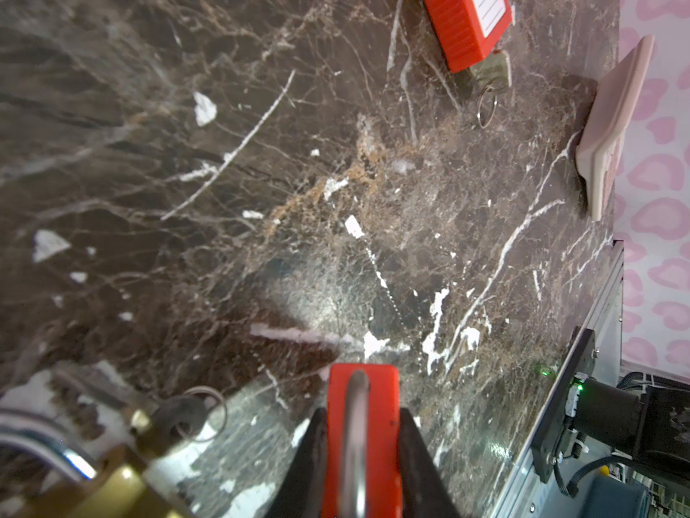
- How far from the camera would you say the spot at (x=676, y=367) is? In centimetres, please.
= 53
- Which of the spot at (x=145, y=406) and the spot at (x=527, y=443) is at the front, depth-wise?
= spot at (x=145, y=406)
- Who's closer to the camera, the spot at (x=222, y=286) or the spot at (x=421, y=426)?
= spot at (x=222, y=286)
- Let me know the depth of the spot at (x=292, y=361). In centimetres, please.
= 12
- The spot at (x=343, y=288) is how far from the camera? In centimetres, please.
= 13
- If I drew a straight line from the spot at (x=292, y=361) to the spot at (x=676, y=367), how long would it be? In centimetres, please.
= 80
